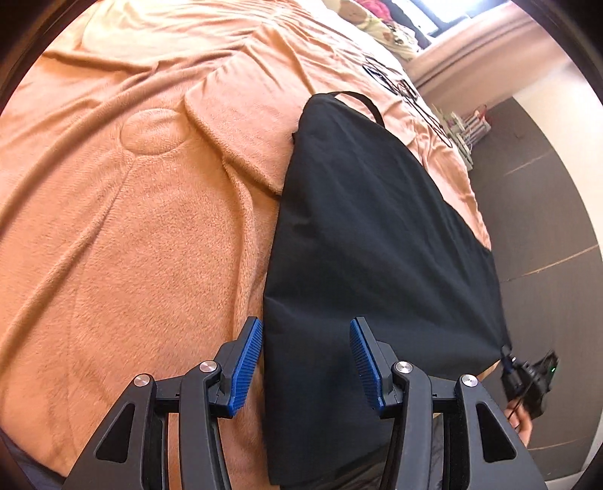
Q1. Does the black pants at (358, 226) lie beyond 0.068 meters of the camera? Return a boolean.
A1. true

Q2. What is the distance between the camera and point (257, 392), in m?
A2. Point (257, 392) appears at a camera distance of 0.109 meters.

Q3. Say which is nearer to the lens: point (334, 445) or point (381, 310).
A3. Between point (334, 445) and point (381, 310), the one more in the foreground is point (334, 445).

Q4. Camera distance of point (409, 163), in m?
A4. Looking through the camera, point (409, 163) is about 0.209 meters away.

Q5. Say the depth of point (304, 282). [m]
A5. The depth of point (304, 282) is 0.129 meters.

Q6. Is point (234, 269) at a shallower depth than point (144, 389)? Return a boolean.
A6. false

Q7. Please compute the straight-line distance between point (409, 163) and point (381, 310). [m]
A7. The estimated distance from point (381, 310) to point (409, 163) is 0.159 meters.

